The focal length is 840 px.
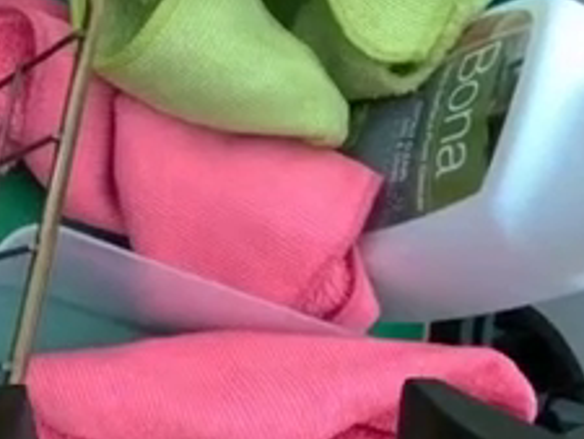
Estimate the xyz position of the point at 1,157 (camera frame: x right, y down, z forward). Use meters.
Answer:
(-0.107, -0.023, 0.300)

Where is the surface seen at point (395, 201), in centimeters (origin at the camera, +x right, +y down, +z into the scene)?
(3.5, -0.6, 31.9)

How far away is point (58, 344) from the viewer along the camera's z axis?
30.9cm

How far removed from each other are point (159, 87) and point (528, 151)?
119 millimetres

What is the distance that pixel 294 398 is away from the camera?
0.920 ft

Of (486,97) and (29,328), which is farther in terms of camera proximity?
(486,97)

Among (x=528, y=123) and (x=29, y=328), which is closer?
(x=29, y=328)

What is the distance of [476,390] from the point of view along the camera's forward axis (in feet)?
0.979

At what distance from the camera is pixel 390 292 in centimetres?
33.6

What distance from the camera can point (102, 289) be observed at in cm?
29.2

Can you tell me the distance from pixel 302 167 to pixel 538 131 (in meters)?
0.077

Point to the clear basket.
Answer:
(175,297)

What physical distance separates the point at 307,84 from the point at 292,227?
50 mm

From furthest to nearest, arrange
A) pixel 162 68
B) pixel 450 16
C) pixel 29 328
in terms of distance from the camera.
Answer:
pixel 450 16 > pixel 162 68 > pixel 29 328

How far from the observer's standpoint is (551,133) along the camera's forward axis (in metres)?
0.285

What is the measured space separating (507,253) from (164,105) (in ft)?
0.409

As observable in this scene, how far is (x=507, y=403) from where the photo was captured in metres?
0.296

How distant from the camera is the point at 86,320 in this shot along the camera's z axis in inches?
12.39
